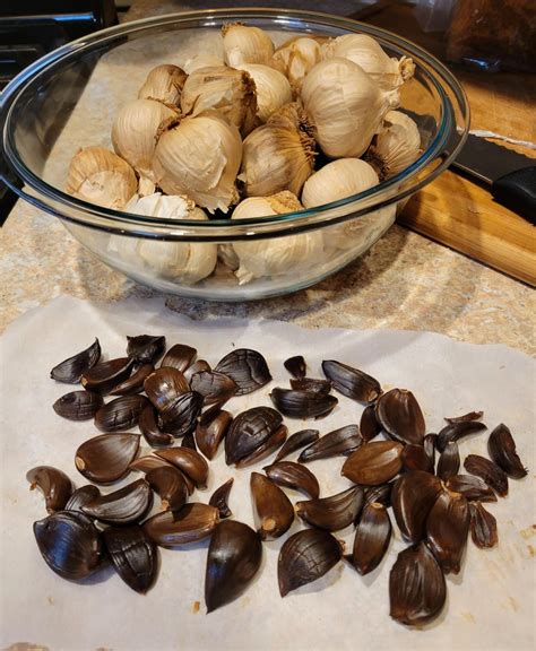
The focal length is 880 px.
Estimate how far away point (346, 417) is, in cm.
39.7
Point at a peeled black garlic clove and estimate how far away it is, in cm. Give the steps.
Location: (231, 563)
Edges: (215, 609), (243, 523)
Size in pixels = sqrt((243 - 215)**2 + (609 - 523)**2) = 90 px
Physical size ~ 3.5 cm
Depth = focal length * physical size / size in pixels = 880 * 3.5 / 90 = 34.2 cm
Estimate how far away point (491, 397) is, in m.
0.400
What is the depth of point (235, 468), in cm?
37.9
